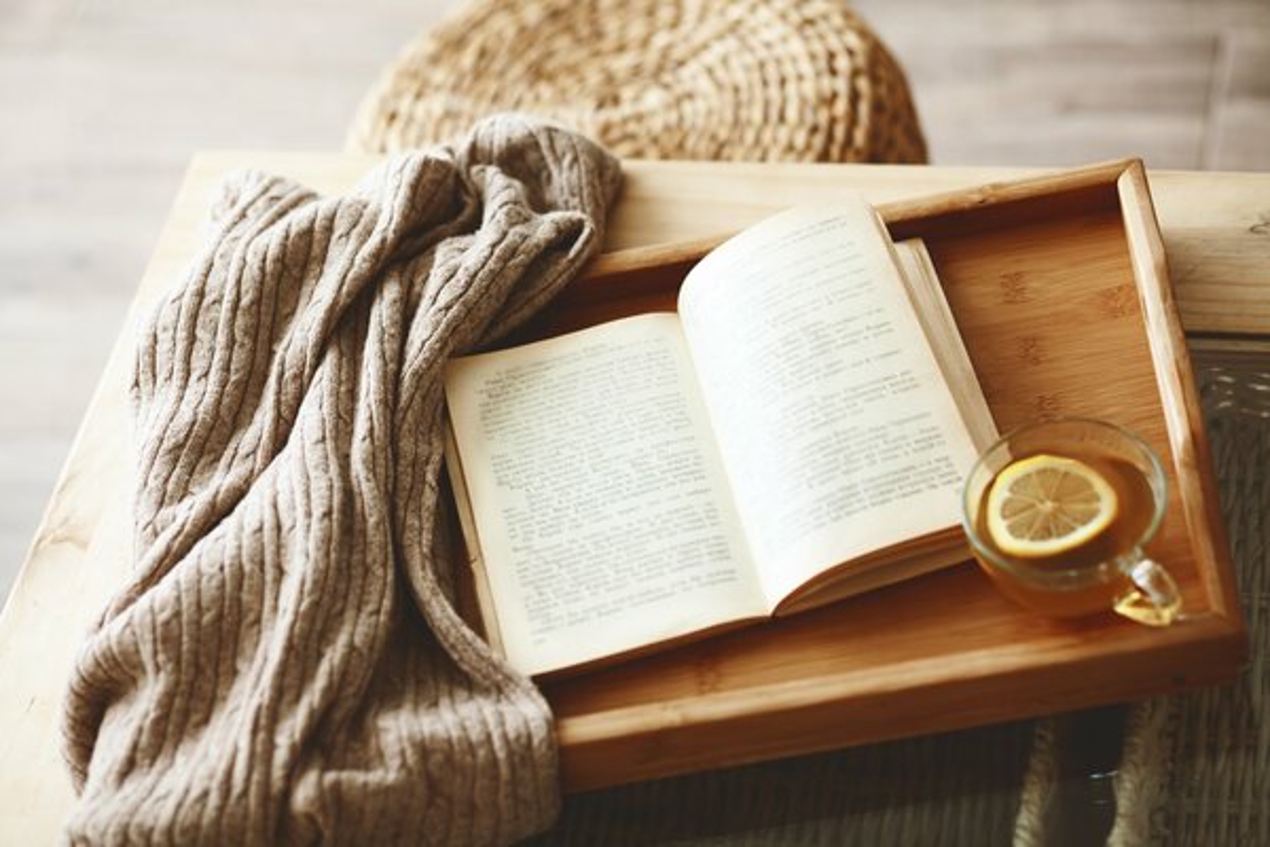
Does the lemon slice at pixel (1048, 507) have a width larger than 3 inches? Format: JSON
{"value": false}
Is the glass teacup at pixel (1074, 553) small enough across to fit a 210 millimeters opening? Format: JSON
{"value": true}
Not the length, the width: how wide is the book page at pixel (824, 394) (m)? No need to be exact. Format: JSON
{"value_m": 0.11}
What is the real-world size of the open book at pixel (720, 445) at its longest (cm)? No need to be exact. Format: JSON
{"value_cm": 27}
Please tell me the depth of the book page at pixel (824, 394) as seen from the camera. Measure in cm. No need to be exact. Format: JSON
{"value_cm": 107}
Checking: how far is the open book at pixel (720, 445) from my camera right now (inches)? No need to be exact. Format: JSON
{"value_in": 43}
